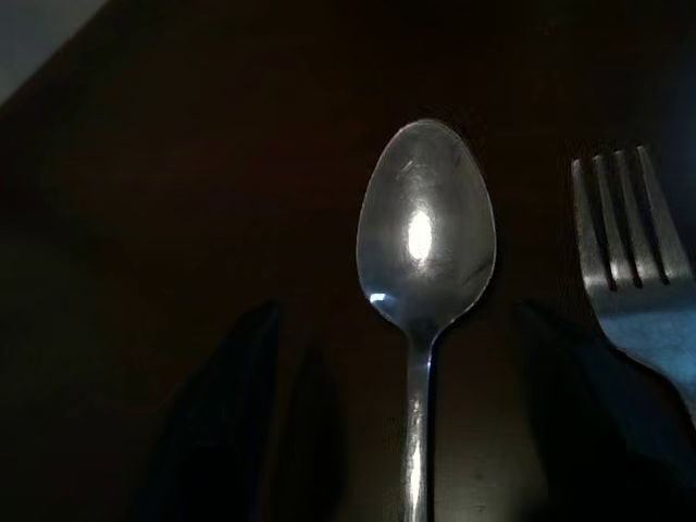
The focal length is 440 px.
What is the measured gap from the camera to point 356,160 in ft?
0.435

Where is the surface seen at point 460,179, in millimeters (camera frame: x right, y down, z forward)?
(29, -20, 115)

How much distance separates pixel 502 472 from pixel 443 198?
65 millimetres

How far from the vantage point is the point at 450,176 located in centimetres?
11.6

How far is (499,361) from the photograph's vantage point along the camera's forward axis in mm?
101

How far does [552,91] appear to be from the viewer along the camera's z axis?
13.7 cm

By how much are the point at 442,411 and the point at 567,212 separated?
6.2 centimetres

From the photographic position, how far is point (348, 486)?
0.302 ft

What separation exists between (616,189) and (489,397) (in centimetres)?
7.6

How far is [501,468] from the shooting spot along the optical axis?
92 mm

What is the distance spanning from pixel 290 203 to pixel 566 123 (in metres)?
0.085

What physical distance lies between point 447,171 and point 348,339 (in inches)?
1.99

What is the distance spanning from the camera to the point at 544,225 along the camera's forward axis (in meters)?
0.106

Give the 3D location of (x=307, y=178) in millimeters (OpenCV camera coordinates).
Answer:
(-12, -23, 133)

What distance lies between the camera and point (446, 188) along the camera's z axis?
11.6 centimetres

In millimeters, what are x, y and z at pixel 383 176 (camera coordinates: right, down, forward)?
(10, -23, 127)

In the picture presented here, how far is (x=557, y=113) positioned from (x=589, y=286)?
56mm

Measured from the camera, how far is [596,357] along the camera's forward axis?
0.251 feet

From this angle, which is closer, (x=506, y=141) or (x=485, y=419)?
(x=485, y=419)

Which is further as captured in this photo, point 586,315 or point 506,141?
point 506,141
